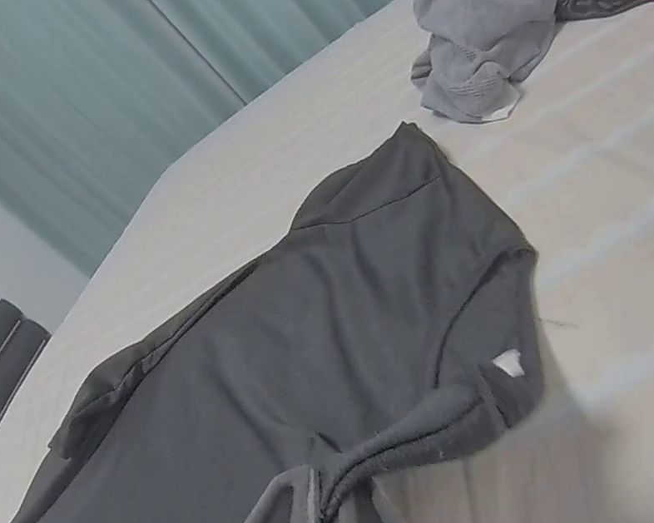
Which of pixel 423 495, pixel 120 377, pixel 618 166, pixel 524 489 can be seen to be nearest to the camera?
pixel 524 489

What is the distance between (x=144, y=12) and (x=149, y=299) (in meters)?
1.37

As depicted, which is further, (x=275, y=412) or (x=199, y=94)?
(x=199, y=94)

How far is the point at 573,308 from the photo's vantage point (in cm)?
20.9

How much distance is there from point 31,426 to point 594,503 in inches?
32.17

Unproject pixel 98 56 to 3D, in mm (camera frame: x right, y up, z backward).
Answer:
(-960, 865, -1571)

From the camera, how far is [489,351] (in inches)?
8.93

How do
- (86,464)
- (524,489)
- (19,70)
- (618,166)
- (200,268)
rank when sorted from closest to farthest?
(524,489) → (618,166) → (86,464) → (200,268) → (19,70)

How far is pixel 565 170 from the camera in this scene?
10.78 inches

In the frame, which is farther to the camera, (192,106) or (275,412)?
(192,106)

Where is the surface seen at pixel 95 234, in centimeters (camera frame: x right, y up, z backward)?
(-132.2, 14.8, -227.0)

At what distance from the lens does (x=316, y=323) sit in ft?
1.10

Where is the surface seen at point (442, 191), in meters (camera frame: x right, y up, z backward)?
(0.094, 0.056, -0.342)

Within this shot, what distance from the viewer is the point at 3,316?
79.64 inches

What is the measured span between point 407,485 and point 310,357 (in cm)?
13.3

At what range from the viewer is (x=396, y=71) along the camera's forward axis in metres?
0.63

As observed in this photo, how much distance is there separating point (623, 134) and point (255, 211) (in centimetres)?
45.7

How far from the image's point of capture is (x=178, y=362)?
1.438 feet

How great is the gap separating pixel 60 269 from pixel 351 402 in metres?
2.69

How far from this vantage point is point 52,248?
2.39m

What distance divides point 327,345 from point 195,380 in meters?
0.16

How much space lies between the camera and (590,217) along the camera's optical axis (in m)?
0.24

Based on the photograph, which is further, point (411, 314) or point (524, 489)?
point (411, 314)
